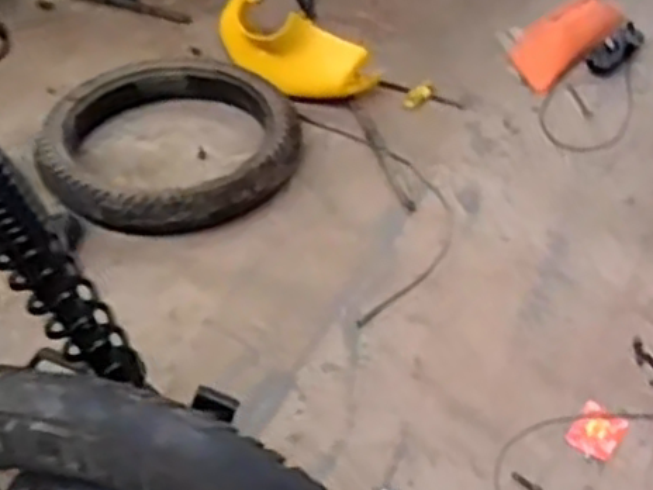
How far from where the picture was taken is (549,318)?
3.647 ft

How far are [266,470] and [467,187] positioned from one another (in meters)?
0.83

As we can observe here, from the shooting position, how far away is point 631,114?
1.44 metres

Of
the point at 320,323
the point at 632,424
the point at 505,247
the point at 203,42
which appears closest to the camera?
the point at 632,424

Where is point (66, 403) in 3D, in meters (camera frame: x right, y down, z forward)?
(-0.153, 0.093, 0.530)

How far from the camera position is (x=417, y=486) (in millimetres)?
928

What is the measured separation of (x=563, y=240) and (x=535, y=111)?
1.001 feet

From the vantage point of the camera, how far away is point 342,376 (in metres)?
1.04

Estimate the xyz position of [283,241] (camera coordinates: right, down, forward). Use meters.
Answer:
(-0.057, -0.005, 1.197)

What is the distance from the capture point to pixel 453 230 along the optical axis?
1.22 meters

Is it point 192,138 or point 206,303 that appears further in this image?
point 192,138

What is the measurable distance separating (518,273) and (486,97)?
409 millimetres

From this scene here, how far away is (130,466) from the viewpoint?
516 mm

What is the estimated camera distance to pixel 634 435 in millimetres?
976

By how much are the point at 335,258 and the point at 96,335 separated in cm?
54.6

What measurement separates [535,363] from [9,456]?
0.68m

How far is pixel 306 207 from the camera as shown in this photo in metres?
1.24

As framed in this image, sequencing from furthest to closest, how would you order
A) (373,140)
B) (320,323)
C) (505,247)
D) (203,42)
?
1. (203,42)
2. (373,140)
3. (505,247)
4. (320,323)

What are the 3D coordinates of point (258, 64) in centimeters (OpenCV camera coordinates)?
(-10.9, -28.9, 143.0)

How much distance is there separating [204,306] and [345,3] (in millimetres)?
762

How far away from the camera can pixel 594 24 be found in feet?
5.07

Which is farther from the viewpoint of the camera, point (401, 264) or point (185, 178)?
point (185, 178)

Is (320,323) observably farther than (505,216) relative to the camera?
No
